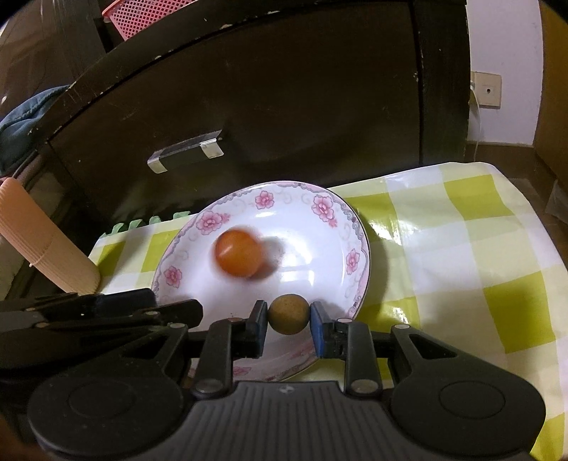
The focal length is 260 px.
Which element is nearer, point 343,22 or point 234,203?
point 343,22

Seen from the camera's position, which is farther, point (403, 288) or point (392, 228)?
point (392, 228)

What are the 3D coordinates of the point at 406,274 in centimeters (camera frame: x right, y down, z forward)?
(9.1, 2.1, 18.7)

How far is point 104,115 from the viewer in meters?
0.219

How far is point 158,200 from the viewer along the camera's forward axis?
317mm

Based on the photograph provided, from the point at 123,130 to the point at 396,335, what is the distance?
0.314 meters

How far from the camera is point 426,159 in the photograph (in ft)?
0.733

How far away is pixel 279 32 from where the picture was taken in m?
0.154

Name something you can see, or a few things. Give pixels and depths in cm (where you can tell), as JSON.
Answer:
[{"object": "small round brownish fruit", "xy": [288, 314], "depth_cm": 13.9}, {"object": "small red tomato", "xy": [238, 253], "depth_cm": 19.9}, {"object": "checked cloth", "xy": [461, 248], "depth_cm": 17.8}, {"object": "clear drawer handle", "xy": [186, 152]}]

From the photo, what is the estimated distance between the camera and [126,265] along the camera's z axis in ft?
0.974

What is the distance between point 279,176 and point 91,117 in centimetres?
24.0

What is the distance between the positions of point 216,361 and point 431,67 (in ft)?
0.790

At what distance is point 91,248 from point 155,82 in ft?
1.066

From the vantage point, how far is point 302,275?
0.213 m

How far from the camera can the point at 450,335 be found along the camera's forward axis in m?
0.146

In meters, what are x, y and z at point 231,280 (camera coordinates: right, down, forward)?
(-0.048, 0.029, 0.229)

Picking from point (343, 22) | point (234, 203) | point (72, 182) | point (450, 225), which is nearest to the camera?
point (343, 22)

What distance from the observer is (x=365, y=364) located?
6.8cm
